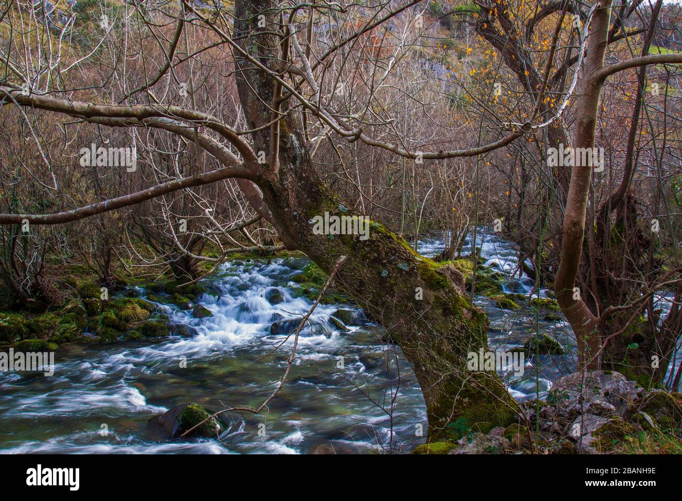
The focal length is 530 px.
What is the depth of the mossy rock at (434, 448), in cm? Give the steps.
Endpoints: (415, 448), (456, 447)
Physical span ≈ 32.6 cm
Span in pixels = √((456 − 415)² + (448 − 447)²) = 41 px
Depth = focal length × physical span ÷ span in pixels = 530 × 32.6 ÷ 41 = 421.4 cm
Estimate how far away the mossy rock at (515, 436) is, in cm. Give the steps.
Endpoints: (503, 435), (530, 435)
Physical span ≈ 20.6 cm
Span in pixels = 530 − 503 = 27 px
Depth = focal length × physical span ÷ span in pixels = 530 × 20.6 ÷ 27 = 404.4 cm
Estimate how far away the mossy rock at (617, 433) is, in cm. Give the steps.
Endpoints: (595, 450), (634, 425)
Physical span ≈ 35.6 cm
Span in pixels = √((634 − 595)² + (450 − 425)²) = 46 px
Depth = focal length × physical span ÷ span in pixels = 530 × 35.6 ÷ 46 = 410.2 cm
